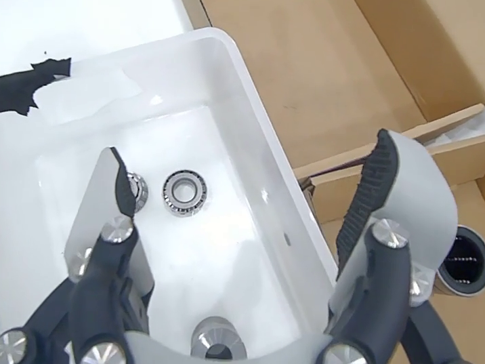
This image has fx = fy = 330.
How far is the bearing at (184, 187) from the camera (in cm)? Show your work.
Actual span ≈ 3.9 cm
Opposite edges: (184, 170), (184, 216)
Span in the image = 216 − 170 = 46 px
Depth = focal length × actual span ÷ span in the image = 330 × 3.9 ÷ 46 = 28.0 cm
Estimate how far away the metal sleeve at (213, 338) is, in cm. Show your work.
Actual span ≈ 3.4 cm
Opposite edges: (191, 338), (240, 338)
Span in the image = 240 − 191 = 49 px
Depth = focal length × actual span ÷ span in the image = 330 × 3.4 ÷ 49 = 22.9 cm
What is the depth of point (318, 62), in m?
0.347
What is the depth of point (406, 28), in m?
0.331
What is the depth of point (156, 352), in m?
0.061
